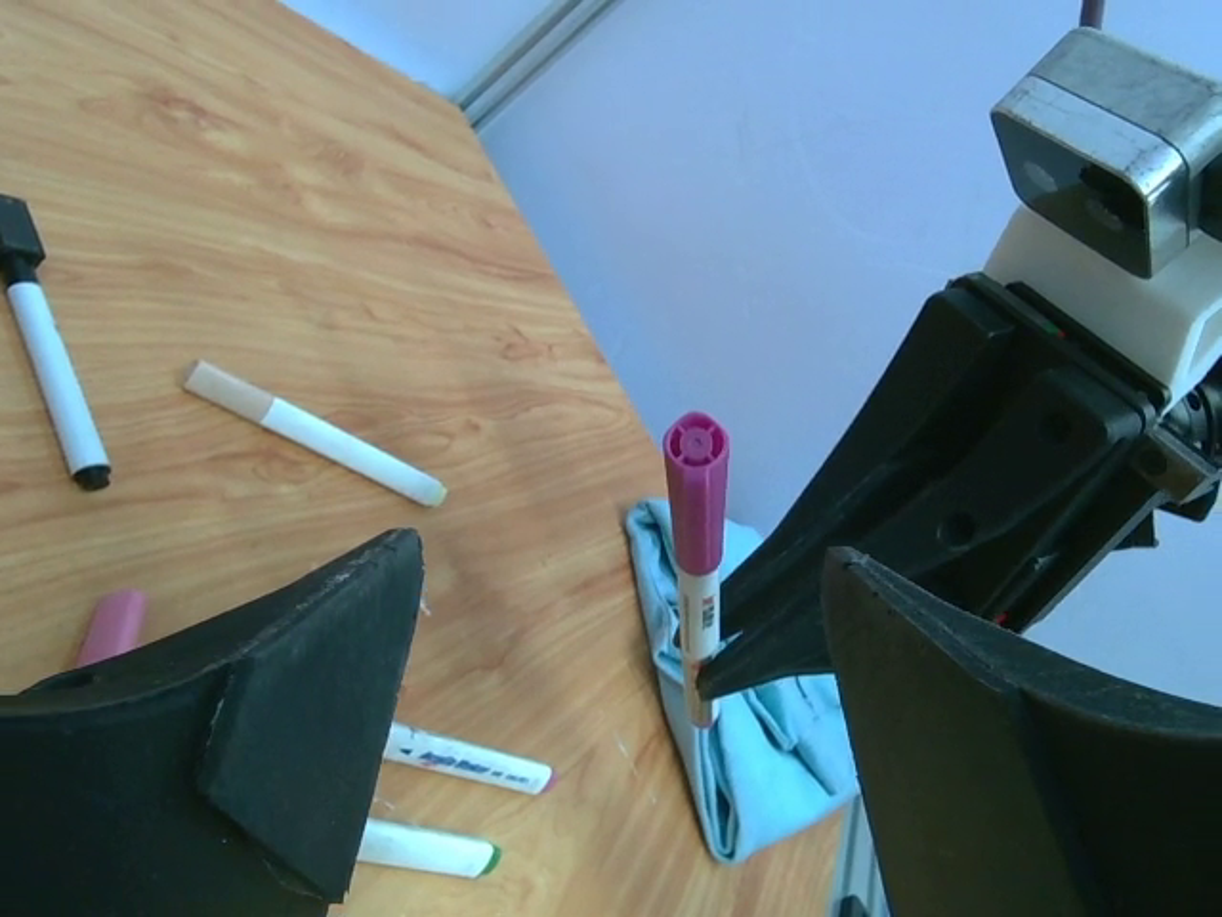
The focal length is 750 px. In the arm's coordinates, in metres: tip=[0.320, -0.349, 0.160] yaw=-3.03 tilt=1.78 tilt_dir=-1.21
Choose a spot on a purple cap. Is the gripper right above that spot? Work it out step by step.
Purple cap: pixel (694, 444)
Where the gripper would land: (619, 558)
Error right in the image ~ -0.010 m (measured parallel to the ground, though from here the point appears right of the landing spot)
Error up in the image ~ 0.003 m
Image right, in the arm's axes = (cos(yaw), sin(yaw)) = (cos(-3.03), sin(-3.03)) = (-0.994, -0.111)
Image up, in the arm's axes = (-sin(yaw), cos(yaw)) = (0.111, -0.994)
Move = error right * image right + error up * image up = -0.010 * (-0.994, -0.111) + 0.003 * (0.111, -0.994) = (0.010, -0.002) m
Goal = tip + move = (0.320, -0.349) + (0.010, -0.002) = (0.330, -0.351) m
Distance to move = sqrt(0.010**2 + (-0.002)**2) = 0.010 m
Lined up (within 0.02 m)? 0.010 < 0.02, so yes
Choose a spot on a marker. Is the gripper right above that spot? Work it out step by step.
Marker: pixel (210, 383)
Where the gripper would land: (619, 558)
Error right in the image ~ -0.079 m
Error up in the image ~ 0.131 m
Image right, in the arm's axes = (cos(yaw), sin(yaw)) = (cos(-3.03), sin(-3.03)) = (-0.994, -0.111)
Image up, in the arm's axes = (-sin(yaw), cos(yaw)) = (0.111, -0.994)
Move = error right * image right + error up * image up = -0.079 * (-0.994, -0.111) + 0.131 * (0.111, -0.994) = (0.093, -0.121) m
Goal = tip + move = (0.320, -0.349) + (0.093, -0.121) = (0.413, -0.470) m
Distance to move = sqrt(0.093**2 + (-0.121)**2) = 0.153 m
Lined up (within 0.02 m)? 0.153 >= 0.02, so no
